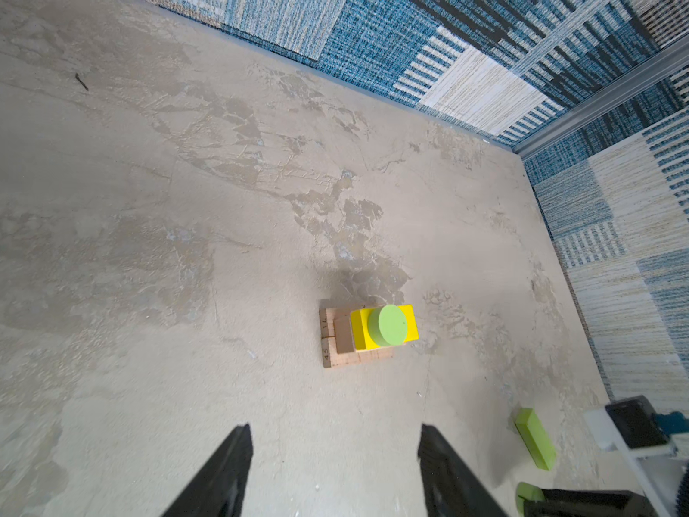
| the spot at pixel (679, 502) distance from viewpoint | 22.9 centimeters |
| true distance the spot at pixel (318, 459) to the spot at pixel (343, 152) | 31.4 centimeters |
| farther from lens, the spot at pixel (626, 309) or the spot at pixel (318, 459) | the spot at pixel (626, 309) |
| the spot at pixel (81, 350) camera distance | 18.6 centimeters |
